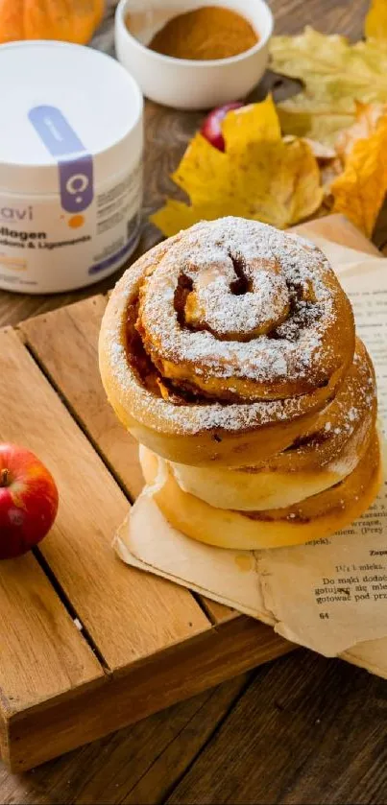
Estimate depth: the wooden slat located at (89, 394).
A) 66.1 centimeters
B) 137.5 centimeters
A
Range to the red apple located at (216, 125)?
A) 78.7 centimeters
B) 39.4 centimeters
A
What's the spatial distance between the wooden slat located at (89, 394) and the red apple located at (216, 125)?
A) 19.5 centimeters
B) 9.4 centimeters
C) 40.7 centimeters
A
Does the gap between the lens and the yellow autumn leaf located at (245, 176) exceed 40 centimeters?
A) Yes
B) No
A
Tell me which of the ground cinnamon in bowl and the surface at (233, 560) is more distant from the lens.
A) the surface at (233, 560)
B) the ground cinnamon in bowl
B
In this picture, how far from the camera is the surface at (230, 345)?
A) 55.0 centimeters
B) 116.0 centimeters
A
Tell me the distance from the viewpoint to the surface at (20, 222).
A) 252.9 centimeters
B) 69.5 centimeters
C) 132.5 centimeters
B
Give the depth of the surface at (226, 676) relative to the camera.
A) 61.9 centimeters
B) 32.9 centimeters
A
